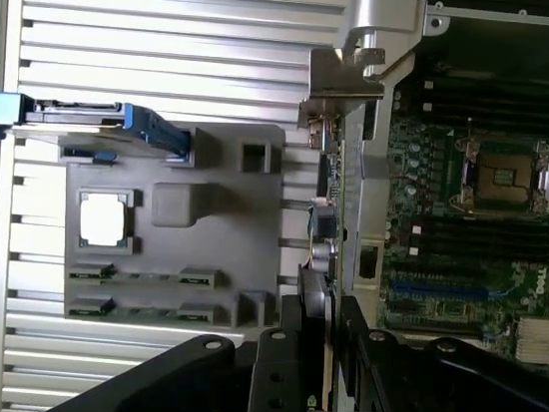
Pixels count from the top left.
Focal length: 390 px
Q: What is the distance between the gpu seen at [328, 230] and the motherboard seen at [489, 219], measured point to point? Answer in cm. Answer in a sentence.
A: The distance is about 28.9 centimetres.
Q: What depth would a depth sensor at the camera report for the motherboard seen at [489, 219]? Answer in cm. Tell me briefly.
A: 37.3 centimetres from the camera.
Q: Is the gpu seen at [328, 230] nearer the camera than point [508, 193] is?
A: Yes
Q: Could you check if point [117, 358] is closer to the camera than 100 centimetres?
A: Yes
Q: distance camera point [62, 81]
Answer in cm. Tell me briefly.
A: Close to 41.0 centimetres.
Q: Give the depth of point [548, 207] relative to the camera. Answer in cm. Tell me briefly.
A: Depth: 36.3 centimetres.
